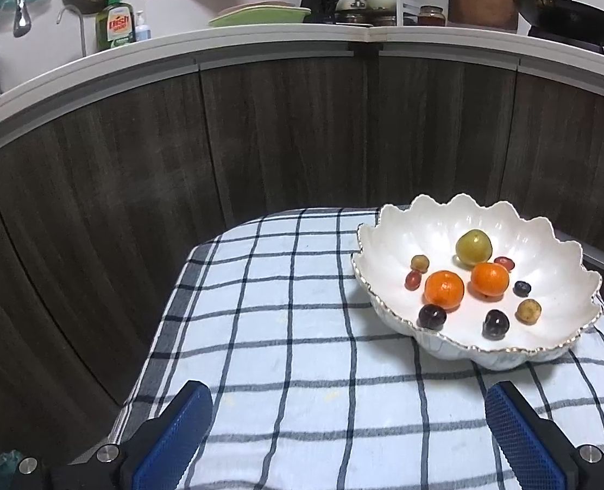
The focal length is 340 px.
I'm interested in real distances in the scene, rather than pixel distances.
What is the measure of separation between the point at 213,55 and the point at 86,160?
0.920ft

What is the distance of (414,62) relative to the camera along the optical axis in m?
0.66

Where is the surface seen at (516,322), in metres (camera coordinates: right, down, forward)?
(0.231, 0.079, 0.299)

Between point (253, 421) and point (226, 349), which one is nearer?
point (253, 421)

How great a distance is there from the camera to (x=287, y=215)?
56.3 centimetres

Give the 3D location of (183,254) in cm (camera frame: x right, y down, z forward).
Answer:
(-23.5, 1.3, 63.3)

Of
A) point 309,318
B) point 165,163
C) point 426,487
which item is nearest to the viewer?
point 426,487

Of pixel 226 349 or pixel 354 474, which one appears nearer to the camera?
pixel 354 474

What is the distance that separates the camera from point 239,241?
1.648 feet

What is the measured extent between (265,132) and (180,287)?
1.273 feet

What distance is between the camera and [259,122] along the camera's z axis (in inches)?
25.33

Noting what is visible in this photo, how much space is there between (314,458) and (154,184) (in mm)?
502

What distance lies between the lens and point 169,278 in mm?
628

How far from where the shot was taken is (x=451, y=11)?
36.72 inches

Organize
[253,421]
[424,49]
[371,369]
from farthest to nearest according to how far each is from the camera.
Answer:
1. [424,49]
2. [371,369]
3. [253,421]

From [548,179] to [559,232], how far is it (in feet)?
0.38

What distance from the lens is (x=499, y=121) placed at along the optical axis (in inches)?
22.20

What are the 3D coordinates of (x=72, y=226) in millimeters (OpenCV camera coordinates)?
(-384, -45, 460)

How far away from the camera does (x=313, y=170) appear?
79.1cm

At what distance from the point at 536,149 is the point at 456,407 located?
1.813 feet

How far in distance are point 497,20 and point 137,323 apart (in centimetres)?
138.1

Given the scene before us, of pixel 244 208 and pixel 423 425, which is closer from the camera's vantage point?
pixel 423 425

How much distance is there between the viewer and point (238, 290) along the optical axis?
40.4 centimetres
